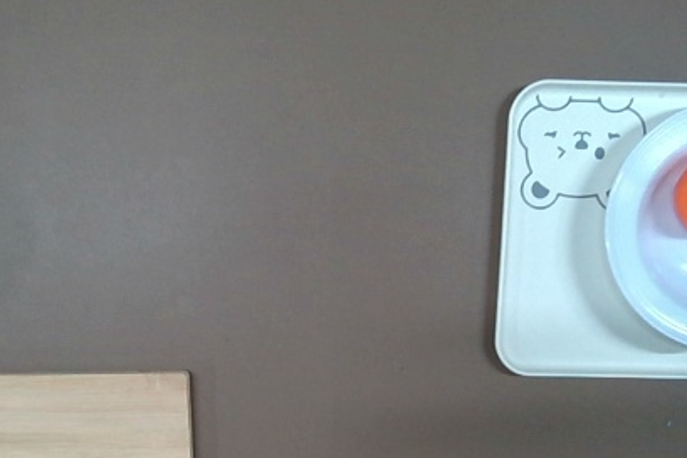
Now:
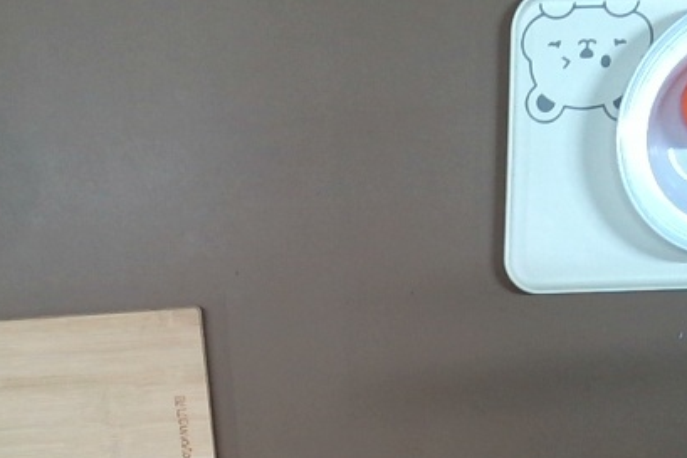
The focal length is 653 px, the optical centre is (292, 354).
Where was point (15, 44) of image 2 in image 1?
[22, 104]
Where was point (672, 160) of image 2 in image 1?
[663, 250]
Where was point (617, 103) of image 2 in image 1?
[608, 192]
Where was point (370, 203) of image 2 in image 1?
[364, 278]
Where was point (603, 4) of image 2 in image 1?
[598, 99]
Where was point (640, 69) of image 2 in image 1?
[633, 163]
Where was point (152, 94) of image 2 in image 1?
[153, 160]
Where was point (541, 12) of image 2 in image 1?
[538, 103]
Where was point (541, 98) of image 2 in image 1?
[536, 184]
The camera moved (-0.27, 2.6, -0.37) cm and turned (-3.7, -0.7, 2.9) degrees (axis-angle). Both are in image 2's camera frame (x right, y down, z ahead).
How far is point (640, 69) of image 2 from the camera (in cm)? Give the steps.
In image 1: (633, 163)
Lens distortion: small
With the camera's turn undone = (633, 163) rotated by (3.7, 0.7, -2.9) degrees = (639, 97)
Shift in y = 97 - 69 = 28 px
Pixels from centre = 97 - 354 = -257 px
Depth = (focal length × move down - pixels from centre × move ahead) / shift = (653 × 2.6 - (-257) × (-0.37)) / 28 = (1697.8 - 95.09) / 28 = 1602.71 / 28 = 57.2 cm
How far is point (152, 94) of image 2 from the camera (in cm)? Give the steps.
In image 1: (153, 160)
Lens distortion: small
With the camera's turn undone = (153, 160) rotated by (3.7, 0.7, -2.9) degrees = (148, 121)
Shift in y = 121 - 94 = 27 px
Pixels from centre = 121 - 354 = -233 px
Depth = (focal length × move down - pixels from centre × move ahead) / shift = (653 × 2.6 - (-233) × (-0.37)) / 27 = (1697.8 - 86.21) / 27 = 1611.59 / 27 = 59.7 cm
